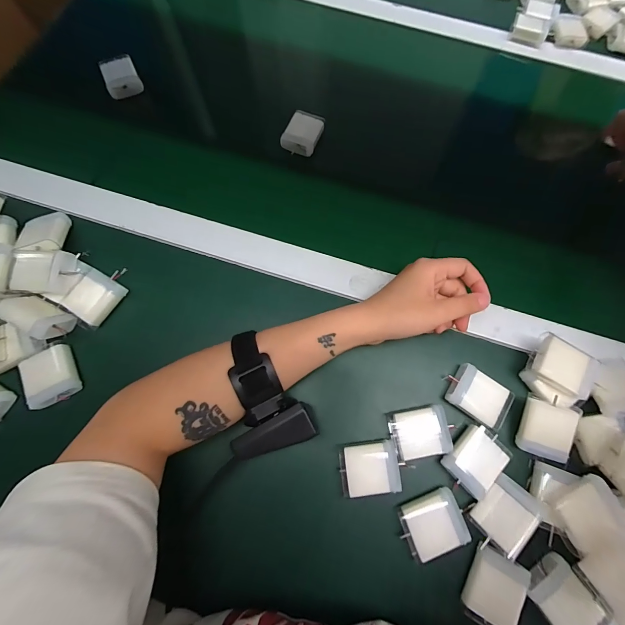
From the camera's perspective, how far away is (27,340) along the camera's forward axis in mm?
340

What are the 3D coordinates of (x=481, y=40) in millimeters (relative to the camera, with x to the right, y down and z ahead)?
(260, -419, 461)

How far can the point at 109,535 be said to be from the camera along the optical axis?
8.22 inches

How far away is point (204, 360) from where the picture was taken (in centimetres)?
30.7

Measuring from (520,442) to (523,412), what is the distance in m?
0.03

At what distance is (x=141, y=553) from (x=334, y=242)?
498mm

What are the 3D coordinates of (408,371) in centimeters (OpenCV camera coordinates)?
(9.9, 5.8, 33.4)

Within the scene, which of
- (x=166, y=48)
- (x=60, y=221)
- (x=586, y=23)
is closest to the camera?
(x=60, y=221)

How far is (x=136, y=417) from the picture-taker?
0.27 meters

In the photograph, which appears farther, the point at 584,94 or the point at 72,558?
the point at 584,94

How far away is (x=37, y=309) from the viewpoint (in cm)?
35.0

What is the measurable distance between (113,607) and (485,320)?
14.33 inches

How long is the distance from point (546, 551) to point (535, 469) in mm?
63

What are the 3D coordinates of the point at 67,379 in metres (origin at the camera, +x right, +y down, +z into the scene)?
(-0.228, 0.060, 0.330)

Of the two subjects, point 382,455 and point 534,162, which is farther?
point 534,162

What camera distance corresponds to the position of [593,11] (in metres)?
0.45

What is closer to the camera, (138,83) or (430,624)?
(430,624)

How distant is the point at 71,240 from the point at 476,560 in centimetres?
49.9

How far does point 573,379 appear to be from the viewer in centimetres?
29.0

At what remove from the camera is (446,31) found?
0.47m

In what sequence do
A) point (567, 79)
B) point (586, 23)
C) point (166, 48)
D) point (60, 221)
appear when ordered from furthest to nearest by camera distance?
point (567, 79) → point (166, 48) → point (586, 23) → point (60, 221)

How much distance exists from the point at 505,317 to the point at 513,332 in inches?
0.72

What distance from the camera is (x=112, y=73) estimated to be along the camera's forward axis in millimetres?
422
